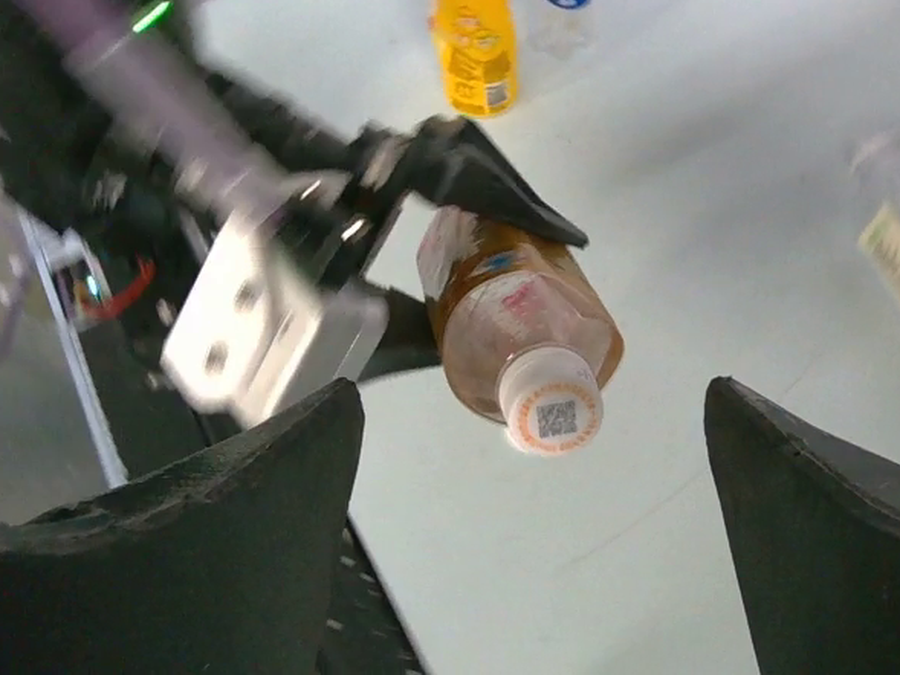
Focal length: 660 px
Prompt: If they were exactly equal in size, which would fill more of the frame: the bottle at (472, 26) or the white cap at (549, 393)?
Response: The white cap.

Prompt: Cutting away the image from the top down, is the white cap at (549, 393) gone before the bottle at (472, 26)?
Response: No.

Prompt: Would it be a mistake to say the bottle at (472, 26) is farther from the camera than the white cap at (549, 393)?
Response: No.

